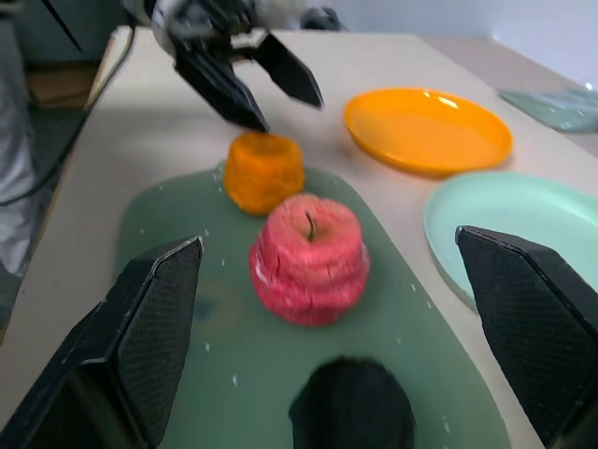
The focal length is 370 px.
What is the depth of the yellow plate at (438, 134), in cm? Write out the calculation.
Physical size: about 18.9 cm
Edge pixels: (345, 111), (509, 152)
Size in pixels = sqrt((509 - 345)^2 + (152 - 111)^2) = 169 px
Distance from the camera = focal length * physical size / size in pixels = 370 * 18.9 / 169 = 41.4 cm
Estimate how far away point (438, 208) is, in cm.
33.1
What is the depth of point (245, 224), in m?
0.302
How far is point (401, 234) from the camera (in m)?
0.313
